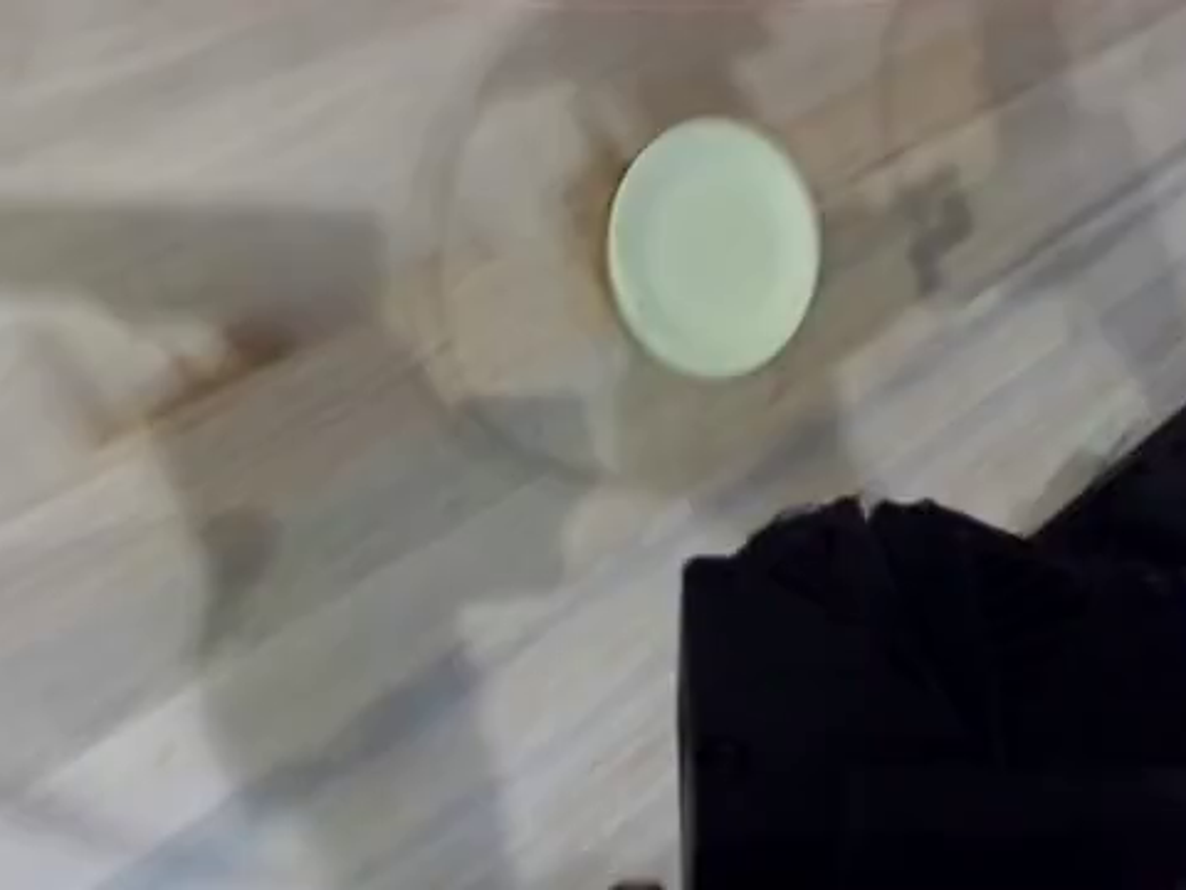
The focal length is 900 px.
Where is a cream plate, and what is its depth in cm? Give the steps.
Pixel: (715, 248)
Edges: (714, 117), (714, 379)
Size in pixels = 379 - 117 = 262 px
True size ≈ 12.0 cm
Depth = focal length · true size / size in pixels = 900 · 12.0 / 262 = 41.2 cm
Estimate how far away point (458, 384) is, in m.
0.38
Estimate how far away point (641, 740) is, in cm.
43.7
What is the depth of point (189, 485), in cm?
33.2
